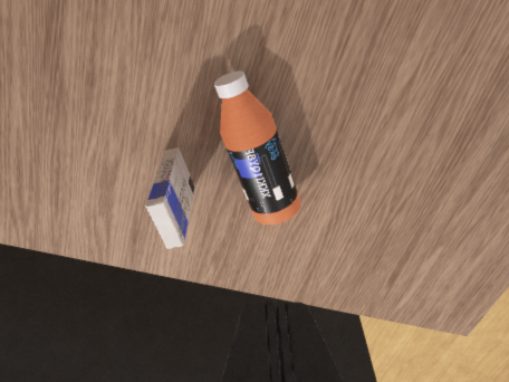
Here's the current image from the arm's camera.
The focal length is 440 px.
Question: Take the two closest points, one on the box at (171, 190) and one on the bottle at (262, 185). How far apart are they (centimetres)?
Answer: 5.6 centimeters

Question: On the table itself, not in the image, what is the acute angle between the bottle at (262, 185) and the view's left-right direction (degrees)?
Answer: 72 degrees

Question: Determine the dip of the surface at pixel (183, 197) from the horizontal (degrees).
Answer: 90 degrees

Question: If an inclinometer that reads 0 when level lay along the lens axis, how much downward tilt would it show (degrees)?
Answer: 57 degrees

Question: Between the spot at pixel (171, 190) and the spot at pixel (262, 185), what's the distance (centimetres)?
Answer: 9.2 centimeters

